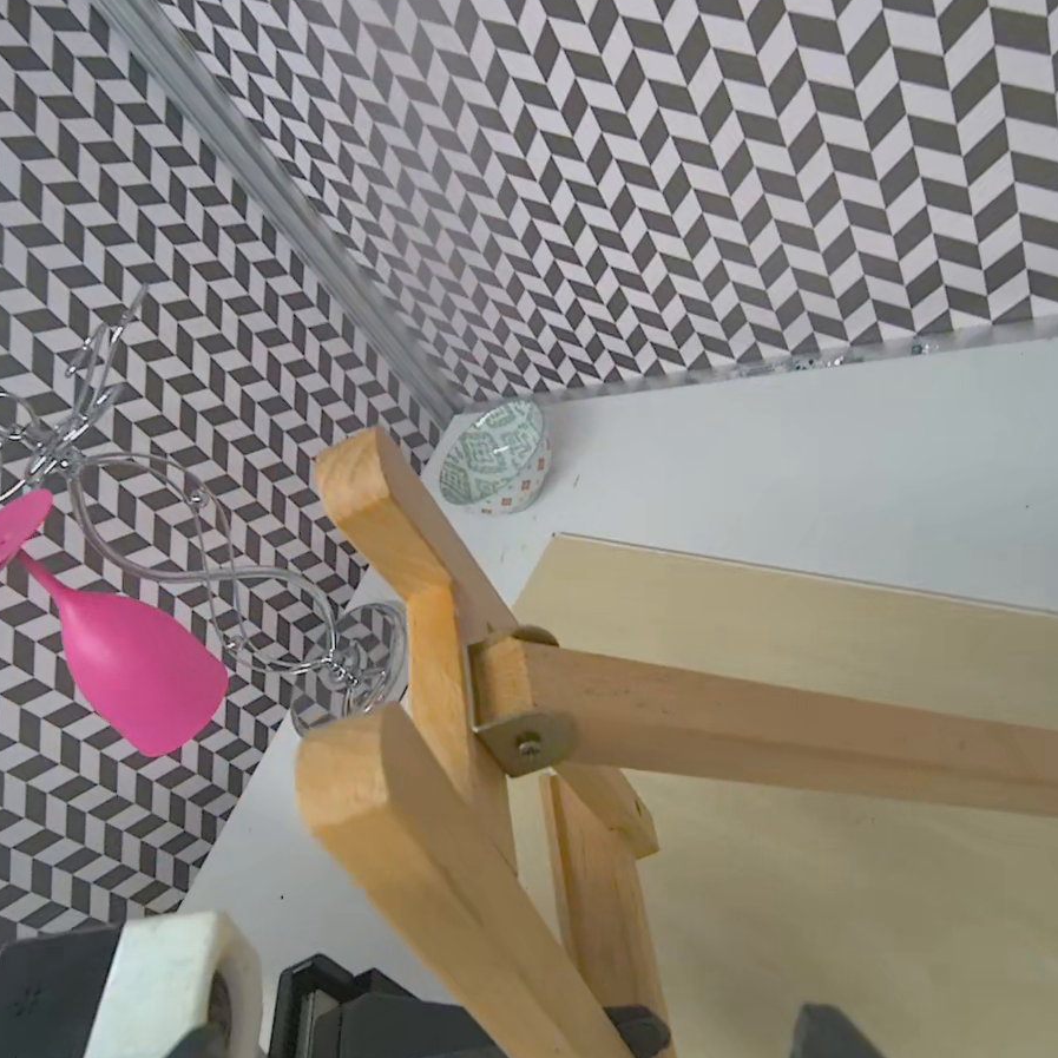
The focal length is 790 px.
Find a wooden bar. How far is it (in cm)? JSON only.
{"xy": [658, 717], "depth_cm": 17.1}
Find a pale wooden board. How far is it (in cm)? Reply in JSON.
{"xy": [941, 919], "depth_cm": 37.3}
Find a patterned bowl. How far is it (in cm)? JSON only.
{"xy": [501, 452], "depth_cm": 74.8}
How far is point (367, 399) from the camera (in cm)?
91.1
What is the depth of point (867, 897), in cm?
39.6
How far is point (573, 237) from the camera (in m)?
0.656
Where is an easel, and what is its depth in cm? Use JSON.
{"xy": [793, 737], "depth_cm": 18.2}
